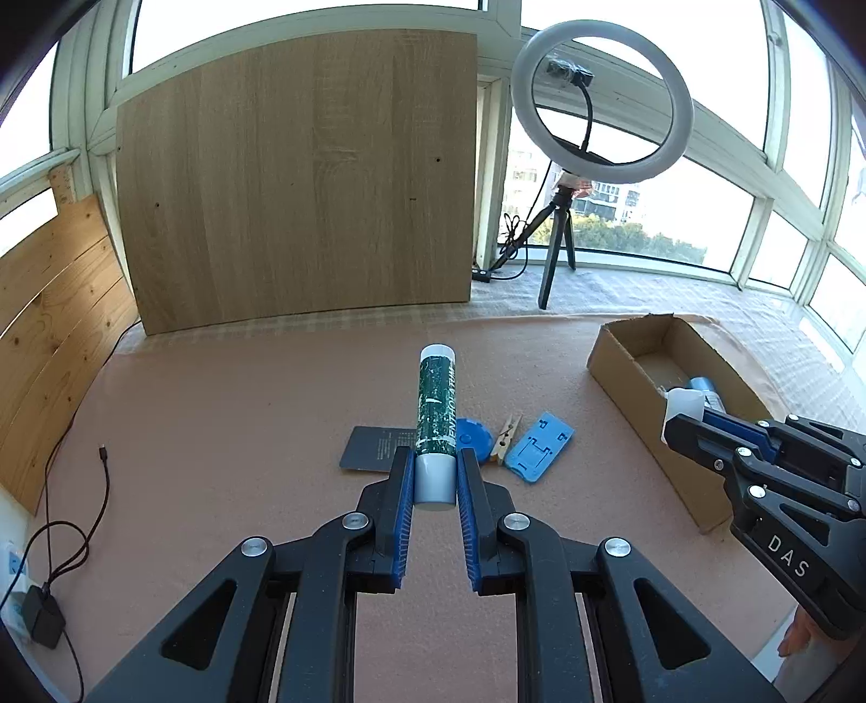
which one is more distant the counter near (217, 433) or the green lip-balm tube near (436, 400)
the counter

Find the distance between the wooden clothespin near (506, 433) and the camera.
30.3 centimeters

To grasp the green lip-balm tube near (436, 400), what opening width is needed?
1.5 centimeters

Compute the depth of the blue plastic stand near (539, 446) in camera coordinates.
29.8 centimeters

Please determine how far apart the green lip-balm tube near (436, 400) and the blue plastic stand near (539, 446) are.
20.3 centimeters

